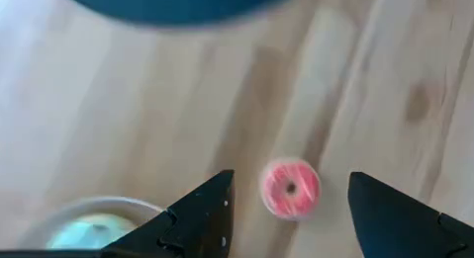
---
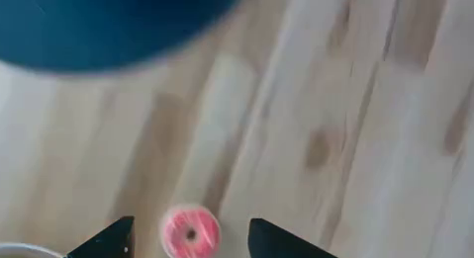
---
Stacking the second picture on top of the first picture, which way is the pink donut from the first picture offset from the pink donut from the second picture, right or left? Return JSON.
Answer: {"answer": "right"}
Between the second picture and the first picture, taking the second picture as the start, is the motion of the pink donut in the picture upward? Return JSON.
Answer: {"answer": "yes"}
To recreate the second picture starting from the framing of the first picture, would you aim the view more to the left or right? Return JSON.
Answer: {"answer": "right"}
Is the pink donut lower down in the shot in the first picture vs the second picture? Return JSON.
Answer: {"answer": "no"}
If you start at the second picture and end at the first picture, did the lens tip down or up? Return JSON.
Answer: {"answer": "down"}
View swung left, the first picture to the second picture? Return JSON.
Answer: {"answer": "no"}
